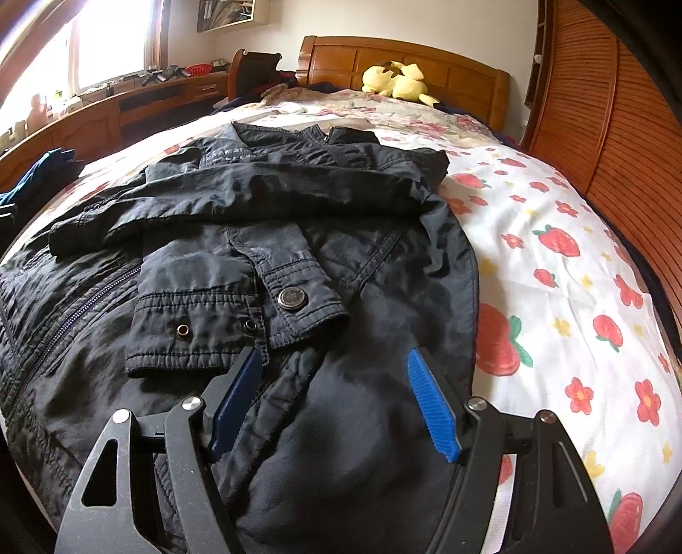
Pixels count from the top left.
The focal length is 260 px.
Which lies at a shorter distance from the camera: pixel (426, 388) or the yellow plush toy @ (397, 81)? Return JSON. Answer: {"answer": "pixel (426, 388)"}
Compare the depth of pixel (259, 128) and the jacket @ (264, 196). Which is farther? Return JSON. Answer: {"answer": "pixel (259, 128)"}
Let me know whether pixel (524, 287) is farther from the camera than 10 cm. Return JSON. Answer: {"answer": true}
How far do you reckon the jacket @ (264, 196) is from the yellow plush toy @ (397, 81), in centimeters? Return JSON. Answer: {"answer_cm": 157.4}
